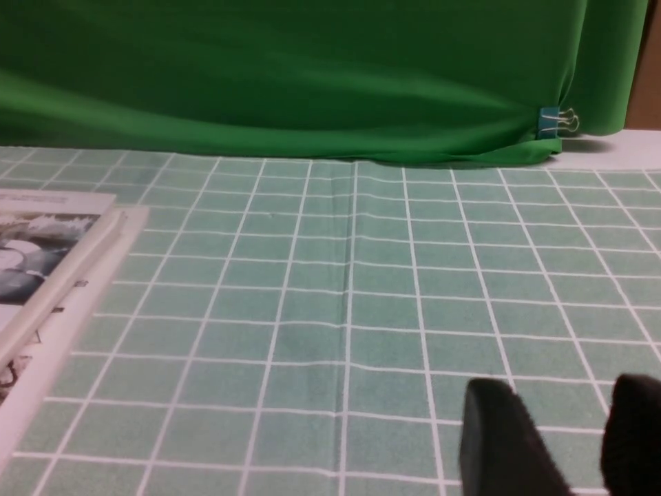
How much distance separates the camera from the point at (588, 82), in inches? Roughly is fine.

23 in

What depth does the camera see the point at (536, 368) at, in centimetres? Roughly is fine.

34 cm

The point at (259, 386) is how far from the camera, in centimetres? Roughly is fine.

33 cm

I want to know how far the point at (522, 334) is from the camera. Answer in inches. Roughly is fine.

15 in

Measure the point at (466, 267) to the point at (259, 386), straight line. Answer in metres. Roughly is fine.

0.18 m

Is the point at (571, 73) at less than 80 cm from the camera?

yes

